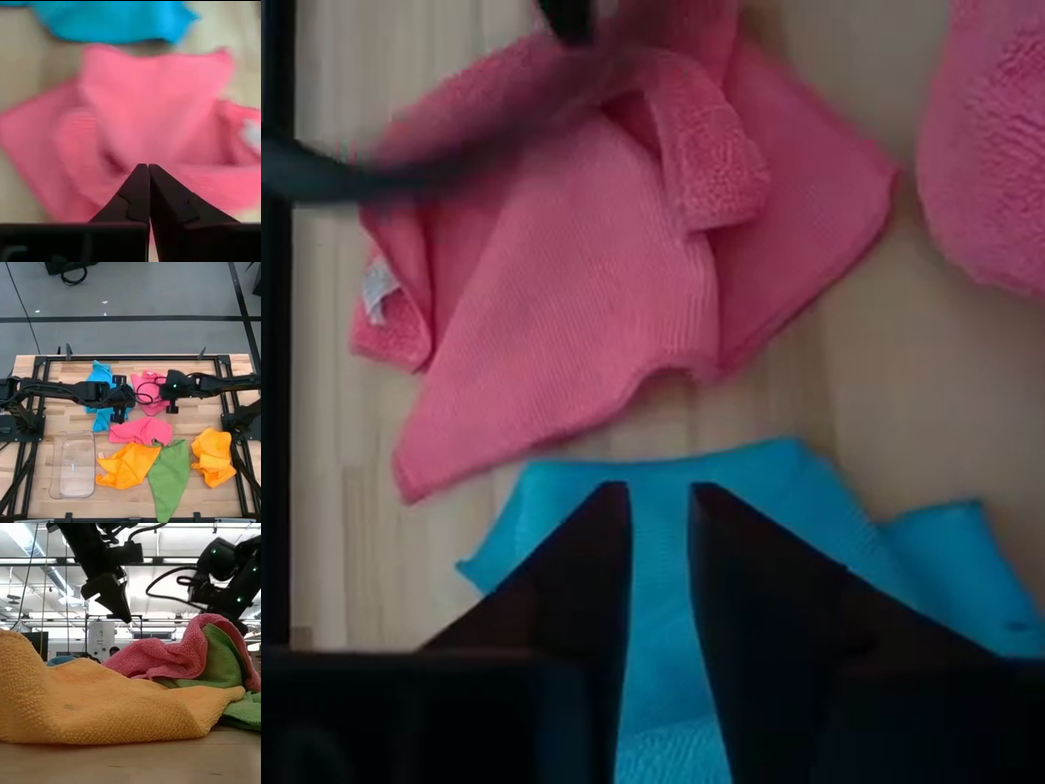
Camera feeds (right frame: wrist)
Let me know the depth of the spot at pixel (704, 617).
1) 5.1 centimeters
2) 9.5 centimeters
2
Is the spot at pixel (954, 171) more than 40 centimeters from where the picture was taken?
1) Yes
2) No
2
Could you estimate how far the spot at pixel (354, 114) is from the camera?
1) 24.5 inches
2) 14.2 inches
2
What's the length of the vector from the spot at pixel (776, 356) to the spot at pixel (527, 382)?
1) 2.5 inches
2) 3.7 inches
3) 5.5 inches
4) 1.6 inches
2
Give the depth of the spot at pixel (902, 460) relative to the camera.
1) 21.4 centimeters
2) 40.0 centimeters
1
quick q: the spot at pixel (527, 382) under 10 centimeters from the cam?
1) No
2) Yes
1
